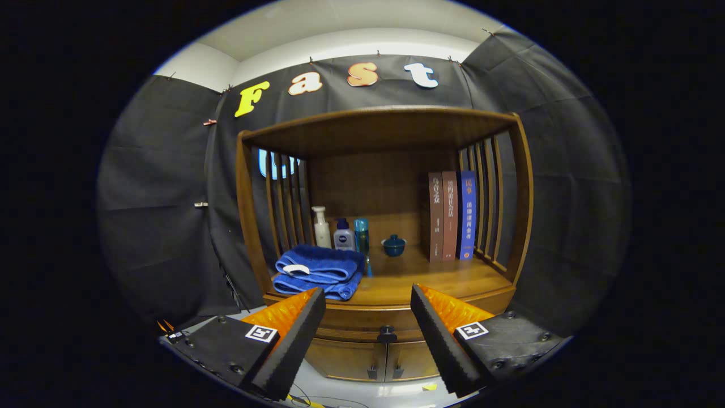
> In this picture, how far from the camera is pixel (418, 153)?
0.591 metres
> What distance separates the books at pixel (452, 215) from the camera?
0.441 metres
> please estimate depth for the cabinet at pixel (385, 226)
0.634 metres
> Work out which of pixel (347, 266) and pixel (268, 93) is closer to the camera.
pixel (347, 266)
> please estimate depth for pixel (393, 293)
0.335 metres
